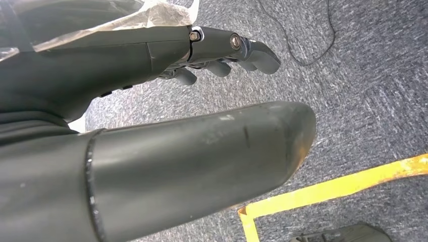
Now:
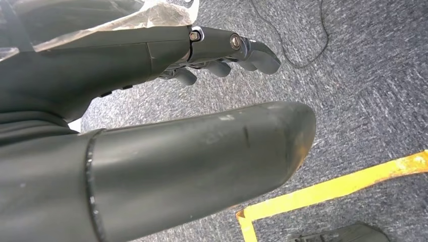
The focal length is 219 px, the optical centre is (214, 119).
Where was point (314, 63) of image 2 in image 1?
[319, 61]
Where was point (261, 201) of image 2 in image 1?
[263, 199]
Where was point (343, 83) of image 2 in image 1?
[349, 82]
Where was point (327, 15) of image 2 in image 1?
[334, 11]
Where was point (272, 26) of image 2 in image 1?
[278, 23]
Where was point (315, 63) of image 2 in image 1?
[321, 61]
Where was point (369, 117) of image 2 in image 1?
[375, 116]
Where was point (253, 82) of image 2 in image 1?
[257, 80]
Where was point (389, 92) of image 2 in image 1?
[396, 92]
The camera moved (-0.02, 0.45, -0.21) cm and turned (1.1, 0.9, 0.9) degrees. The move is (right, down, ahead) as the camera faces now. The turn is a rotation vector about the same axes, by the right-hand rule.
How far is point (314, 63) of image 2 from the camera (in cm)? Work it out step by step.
In image 1: (319, 61)
Lens distortion: small
Corrected for the turn = (319, 61) rotated by (-1.1, -0.9, -0.9) degrees = (313, 64)
Parallax in x = 313 − 314 = -1 px, too small to triangulate
Depth by eye ≈ 74.2 cm
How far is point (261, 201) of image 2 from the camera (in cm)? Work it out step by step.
In image 1: (263, 199)
Lens distortion: small
Corrected for the turn = (263, 199) rotated by (-1.1, -0.9, -0.9) degrees = (261, 203)
Parallax in y = 203 − 201 = 2 px, too small to triangulate
Depth by eye ≈ 75.6 cm
